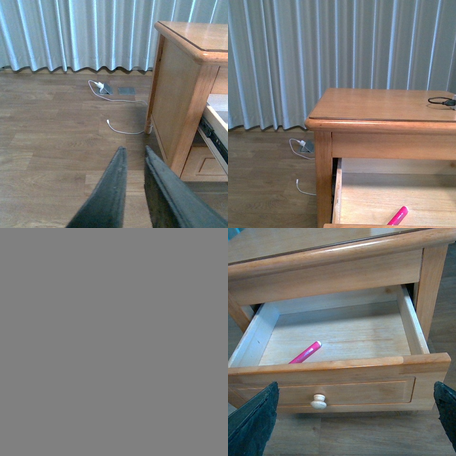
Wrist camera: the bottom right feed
**How far left/right must the TCP travel to sit in line with the open drawer at column 327, row 392?**
2 cm to the left.

**How far sideways, vertically and forward or back is the round knob at column 318, row 402 from the tool tip?**
4 cm to the left / 15 cm down / 13 cm forward.

**how far sideways is the pink marker at column 306, row 352 from the tool tip**
8 cm to the left.

**From where this photo was taken, how far away is the pink marker at column 306, row 352?**
About 41 cm.

**would 30 cm of forward travel leave the gripper short of the open drawer at column 327, row 392
Reply YES or NO.**
NO.

